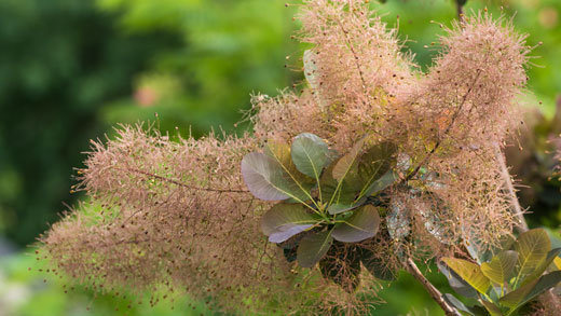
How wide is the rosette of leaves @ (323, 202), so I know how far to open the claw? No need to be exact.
12 centimetres
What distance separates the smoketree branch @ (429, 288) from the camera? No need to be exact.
85 centimetres
